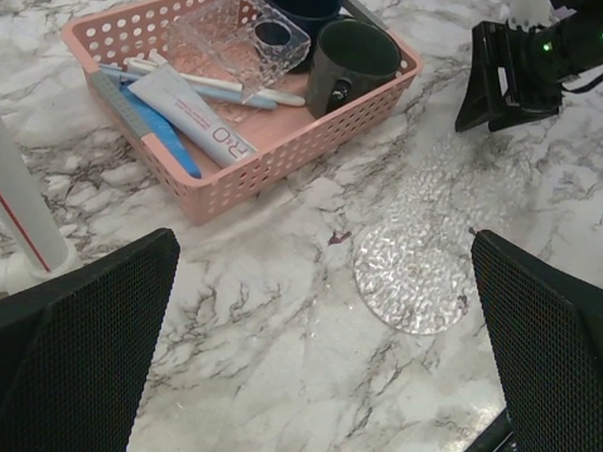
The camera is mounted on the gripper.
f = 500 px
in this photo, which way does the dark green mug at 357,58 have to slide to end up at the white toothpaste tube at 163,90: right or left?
left
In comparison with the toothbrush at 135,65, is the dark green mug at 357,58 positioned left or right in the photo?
right
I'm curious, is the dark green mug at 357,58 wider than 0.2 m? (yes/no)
No
